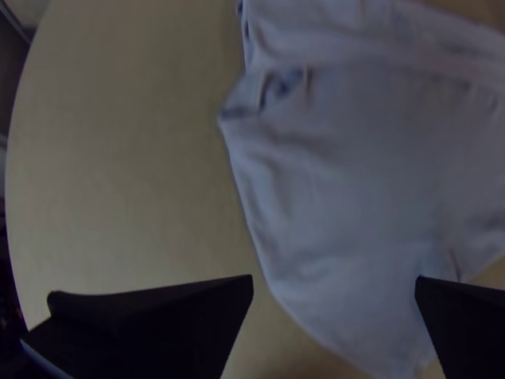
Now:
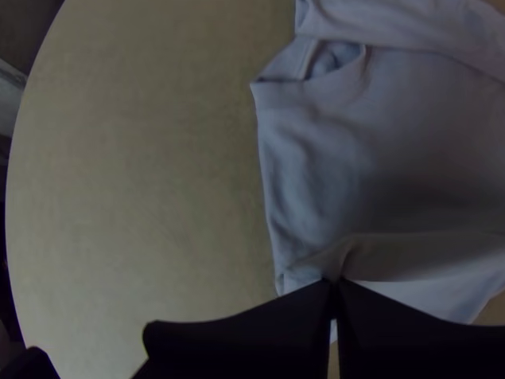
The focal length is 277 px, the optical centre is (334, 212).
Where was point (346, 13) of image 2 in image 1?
[286, 46]
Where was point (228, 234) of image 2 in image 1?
[221, 244]
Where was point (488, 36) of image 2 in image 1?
[414, 35]
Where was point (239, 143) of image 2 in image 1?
[217, 170]
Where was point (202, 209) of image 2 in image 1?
[196, 228]
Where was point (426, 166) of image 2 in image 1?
[370, 161]
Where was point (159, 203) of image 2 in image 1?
[159, 230]
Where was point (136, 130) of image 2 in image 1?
[127, 173]
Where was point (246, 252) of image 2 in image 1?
[238, 256]
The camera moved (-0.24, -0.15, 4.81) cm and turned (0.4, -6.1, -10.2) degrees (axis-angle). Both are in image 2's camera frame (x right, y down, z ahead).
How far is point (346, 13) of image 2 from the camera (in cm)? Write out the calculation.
In image 1: (286, 46)
Lens distortion: too large to triangulate
Depth by eye ~ 16.6 cm
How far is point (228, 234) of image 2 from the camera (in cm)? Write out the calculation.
In image 1: (221, 244)
Lens distortion: too large to triangulate
Depth by eye ~ 18.1 cm
